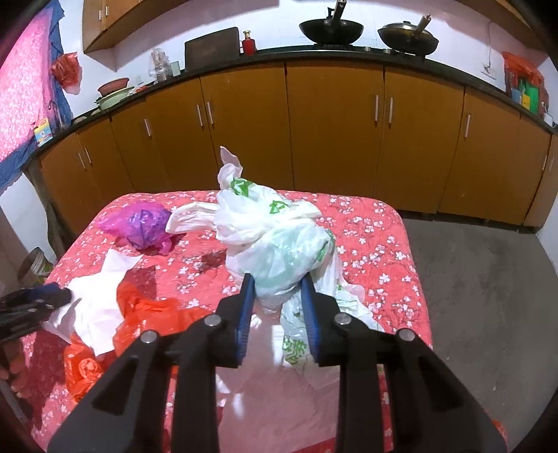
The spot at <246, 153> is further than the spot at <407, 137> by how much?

about 237 mm

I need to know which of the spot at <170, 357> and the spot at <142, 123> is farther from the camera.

the spot at <142, 123>

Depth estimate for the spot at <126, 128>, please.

about 977 mm

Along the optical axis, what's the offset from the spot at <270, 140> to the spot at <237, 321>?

about -803 mm

